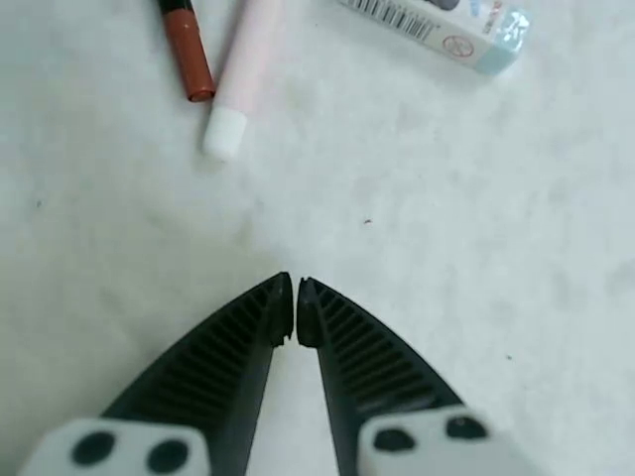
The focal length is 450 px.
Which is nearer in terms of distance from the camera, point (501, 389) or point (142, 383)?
point (142, 383)

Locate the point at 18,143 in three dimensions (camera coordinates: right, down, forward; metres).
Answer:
(-0.112, -0.034, 0.162)

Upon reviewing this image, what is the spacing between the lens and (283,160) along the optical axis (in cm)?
17.7

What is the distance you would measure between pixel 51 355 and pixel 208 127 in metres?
0.097

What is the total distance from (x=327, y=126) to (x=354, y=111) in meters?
0.013

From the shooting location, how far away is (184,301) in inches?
6.45

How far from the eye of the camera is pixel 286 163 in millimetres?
177

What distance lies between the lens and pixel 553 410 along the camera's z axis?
18.2 cm

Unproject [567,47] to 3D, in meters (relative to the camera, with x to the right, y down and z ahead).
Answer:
(0.108, -0.087, 0.203)

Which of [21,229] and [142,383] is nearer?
[142,383]

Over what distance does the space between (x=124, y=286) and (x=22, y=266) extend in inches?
1.39

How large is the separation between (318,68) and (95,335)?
133 millimetres

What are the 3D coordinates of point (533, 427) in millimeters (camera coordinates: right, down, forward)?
(82, 76, 180)

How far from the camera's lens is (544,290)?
0.187 m

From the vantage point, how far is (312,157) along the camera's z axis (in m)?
0.179

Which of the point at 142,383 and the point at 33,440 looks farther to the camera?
the point at 33,440

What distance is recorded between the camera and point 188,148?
0.561 ft

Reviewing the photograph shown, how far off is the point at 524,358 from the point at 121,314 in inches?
6.17

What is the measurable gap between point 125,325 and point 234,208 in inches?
2.25

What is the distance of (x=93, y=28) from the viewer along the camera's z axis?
17.1cm

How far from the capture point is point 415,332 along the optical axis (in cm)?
17.7
